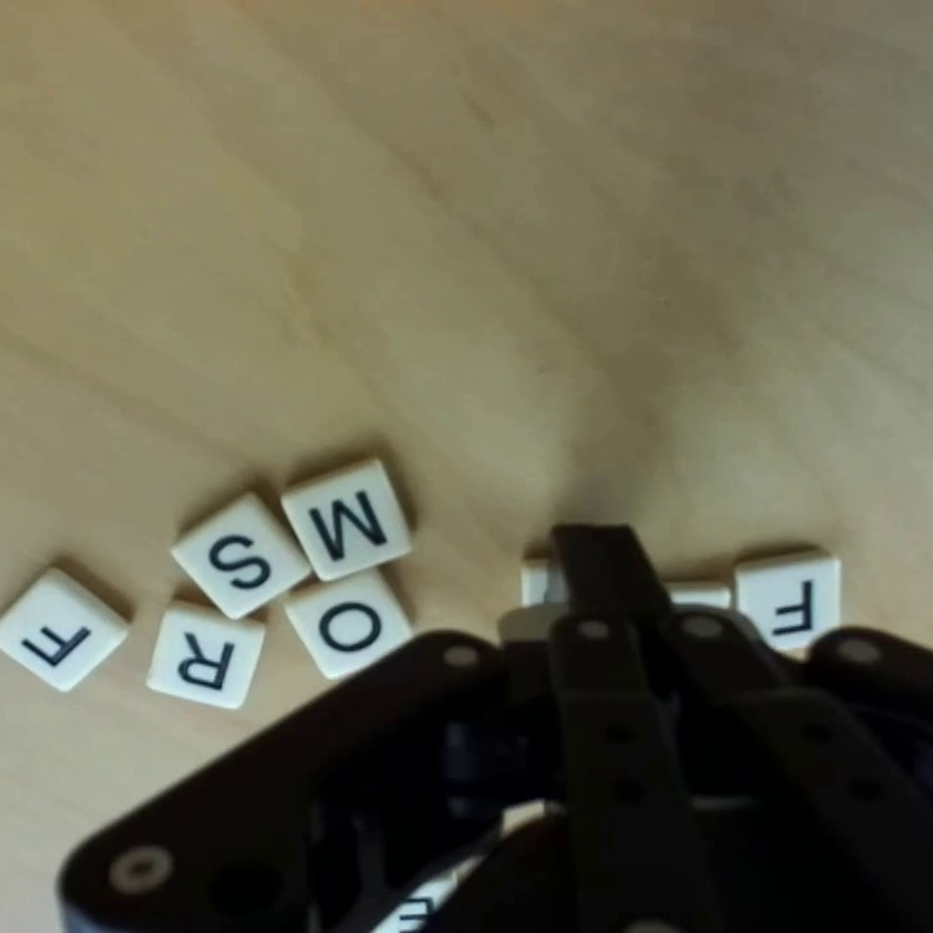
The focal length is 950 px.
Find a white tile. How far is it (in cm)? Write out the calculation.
Position in the image: (61, 630)
Edge pixels: (19, 600), (98, 663)
Span in the image = √((98 − 19)² + (663 − 600)²) = 101 px
Actual span ≈ 1.8 cm
Depth = focal length × actual span ÷ span in the image = 950 × 1.8 ÷ 101 = 16.9 cm
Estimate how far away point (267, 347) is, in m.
0.16
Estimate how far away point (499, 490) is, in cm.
16.8
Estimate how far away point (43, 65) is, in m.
0.14
